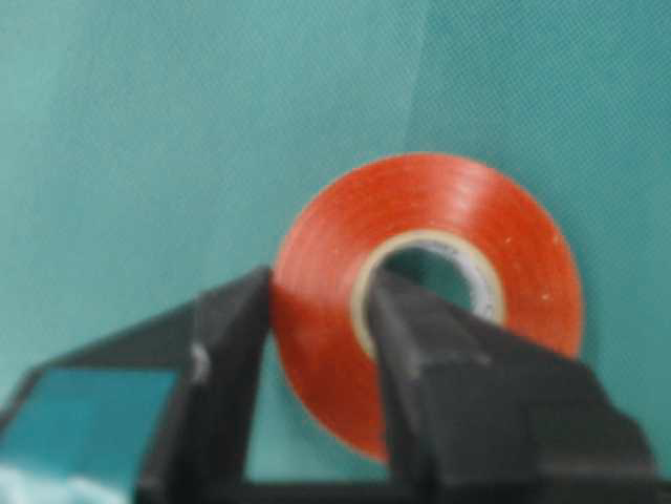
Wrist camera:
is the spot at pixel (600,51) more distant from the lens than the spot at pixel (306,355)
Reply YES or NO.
YES

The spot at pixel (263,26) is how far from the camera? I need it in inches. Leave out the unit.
7.1

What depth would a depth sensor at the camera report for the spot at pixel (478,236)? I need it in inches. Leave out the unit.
5.7

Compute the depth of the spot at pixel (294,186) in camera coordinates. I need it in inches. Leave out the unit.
7.0

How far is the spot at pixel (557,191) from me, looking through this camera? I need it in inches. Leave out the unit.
7.2

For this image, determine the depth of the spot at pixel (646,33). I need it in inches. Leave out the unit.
7.4

